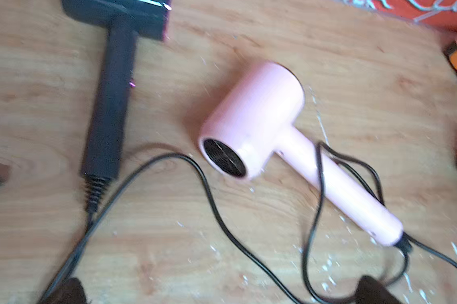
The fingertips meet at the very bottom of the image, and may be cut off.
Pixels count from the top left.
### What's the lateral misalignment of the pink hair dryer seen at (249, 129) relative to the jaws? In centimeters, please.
About 3.0 centimetres to the right.

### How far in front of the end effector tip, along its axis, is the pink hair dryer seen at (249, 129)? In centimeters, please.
That'd be 16.5 centimetres.

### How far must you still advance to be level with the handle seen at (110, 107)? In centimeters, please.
Around 17.9 centimetres to go.

